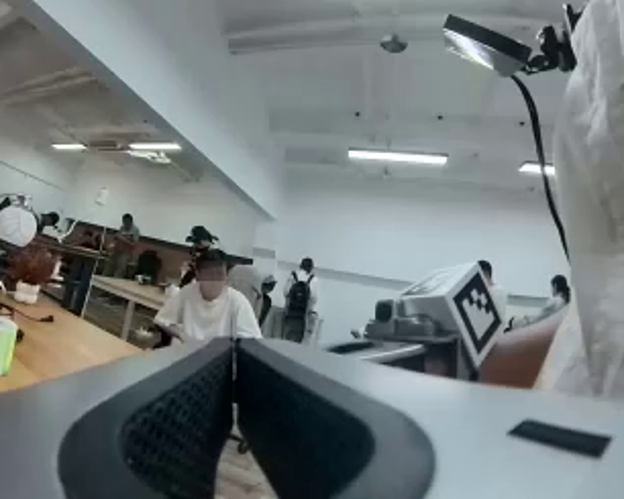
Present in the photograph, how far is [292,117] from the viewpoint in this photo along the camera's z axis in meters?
4.258

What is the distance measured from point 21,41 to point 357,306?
662.7 cm

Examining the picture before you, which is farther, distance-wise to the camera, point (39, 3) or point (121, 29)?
point (121, 29)

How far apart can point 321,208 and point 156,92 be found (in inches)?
139.04

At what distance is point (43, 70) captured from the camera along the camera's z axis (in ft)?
10.585

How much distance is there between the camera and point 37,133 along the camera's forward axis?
187.20 inches

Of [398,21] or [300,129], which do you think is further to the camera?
[300,129]

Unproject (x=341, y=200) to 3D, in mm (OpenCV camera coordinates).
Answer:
(499, -795, 5144)

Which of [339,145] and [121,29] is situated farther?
[339,145]

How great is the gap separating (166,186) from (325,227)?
323.2 centimetres

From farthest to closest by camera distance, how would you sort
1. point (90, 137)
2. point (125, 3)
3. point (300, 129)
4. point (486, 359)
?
point (90, 137) > point (300, 129) > point (125, 3) > point (486, 359)

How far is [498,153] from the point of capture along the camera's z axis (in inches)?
171.76

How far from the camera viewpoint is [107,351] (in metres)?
0.814

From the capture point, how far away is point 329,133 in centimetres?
439.7

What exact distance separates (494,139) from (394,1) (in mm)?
2642

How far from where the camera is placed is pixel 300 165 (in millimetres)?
5200

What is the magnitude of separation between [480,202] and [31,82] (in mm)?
8043

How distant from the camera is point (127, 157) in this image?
5541mm

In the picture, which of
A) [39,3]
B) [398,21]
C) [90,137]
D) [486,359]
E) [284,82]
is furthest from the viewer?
[90,137]

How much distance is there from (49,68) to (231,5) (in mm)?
3544

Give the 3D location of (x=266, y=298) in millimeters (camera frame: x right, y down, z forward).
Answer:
(-299, 334, 2080)

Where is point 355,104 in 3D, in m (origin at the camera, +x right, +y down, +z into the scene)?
(0.639, -1.851, 3.815)

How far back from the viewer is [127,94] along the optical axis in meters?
1.752
